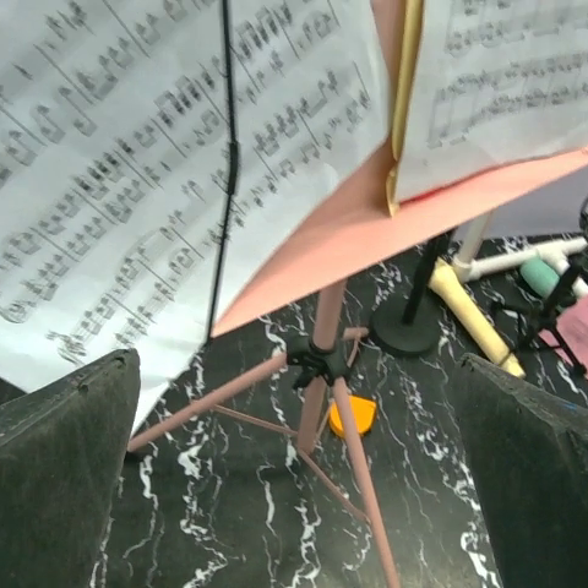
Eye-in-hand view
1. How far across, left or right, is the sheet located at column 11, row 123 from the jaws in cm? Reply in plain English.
With respect to the gripper tips, the lateral displacement of the sheet located at column 11, row 123 is 9.1 centimeters to the left.
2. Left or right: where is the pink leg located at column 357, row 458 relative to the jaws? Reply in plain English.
To line up with the pink leg located at column 357, row 458, the gripper must shift right.
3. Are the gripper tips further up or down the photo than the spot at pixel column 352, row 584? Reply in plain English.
In the photo, the gripper tips appear further up.
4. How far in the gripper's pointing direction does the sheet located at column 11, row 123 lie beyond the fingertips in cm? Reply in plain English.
Along where the gripper points, the separation between its tips and the sheet located at column 11, row 123 is 6.8 centimeters.
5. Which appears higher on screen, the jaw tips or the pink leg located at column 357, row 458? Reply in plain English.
The jaw tips are higher in the image.
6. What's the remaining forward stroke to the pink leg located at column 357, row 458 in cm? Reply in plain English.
Depth-wise, along the approach, the pink leg located at column 357, row 458 lies in front of the fingers by 11.7 centimeters.
